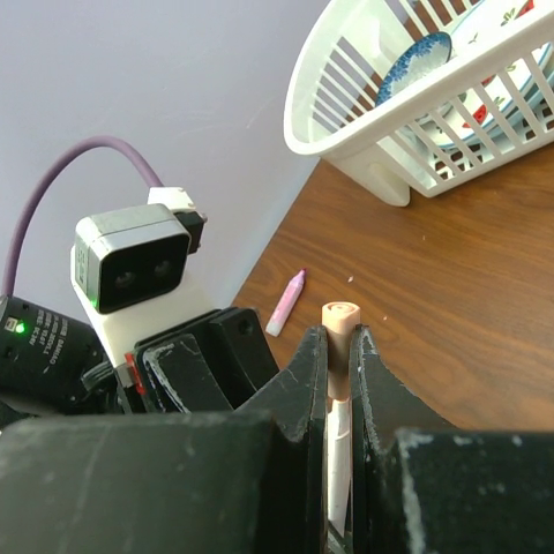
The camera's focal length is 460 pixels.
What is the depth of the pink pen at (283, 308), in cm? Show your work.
Actual size ≈ 9.8 cm
Endpoints: (271, 333), (303, 269)
Apparent size = √((303 - 271)² + (333 - 269)²) = 72 px
Distance from the camera = focal length · actual size / apparent size = 460 · 9.8 / 72 = 62.6 cm
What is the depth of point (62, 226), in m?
0.600
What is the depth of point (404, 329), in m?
0.487
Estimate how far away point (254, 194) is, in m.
0.743
